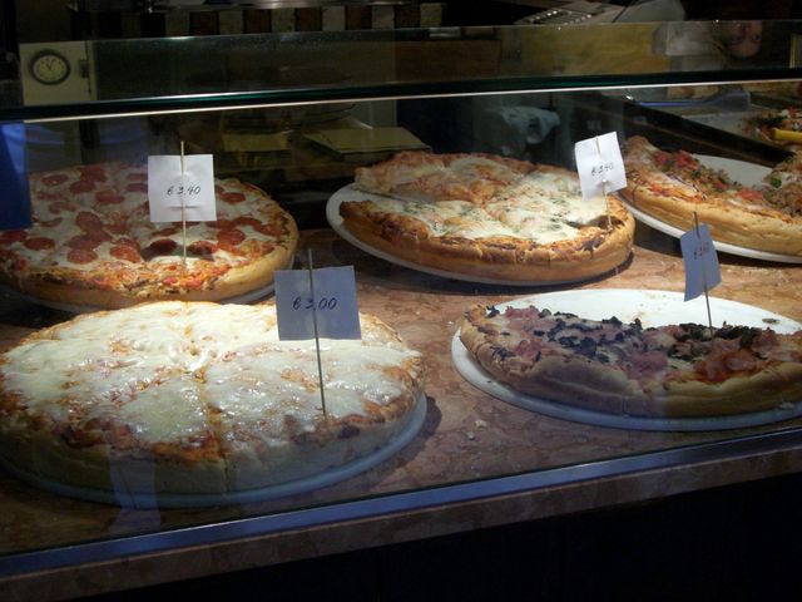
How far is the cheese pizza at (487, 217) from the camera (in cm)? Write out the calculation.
Edge pixels: (339, 203), (631, 251)
True size ≈ 38.0 cm
Apparent size = √((631 - 339)² + (251 - 203)²) = 296 px
Focal length ≈ 1280 px
Distance = focal length × true size / apparent size = 1280 × 38.0 / 296 = 164.3 cm
